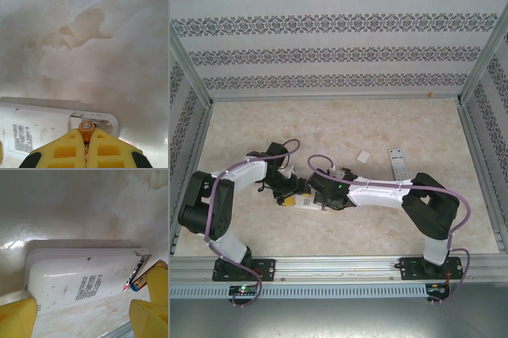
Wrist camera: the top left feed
distance from camera to the surface at (78, 18) (mm)? No need to be exact. Leave out the unit.
113
distance from camera to the orange-banded battery near (86, 127) (mm)? No need to be exact. Leave out the unit.
88
distance from camera to the surface at (148, 41) (mm)? No need to be exact. Leave out the unit.
98
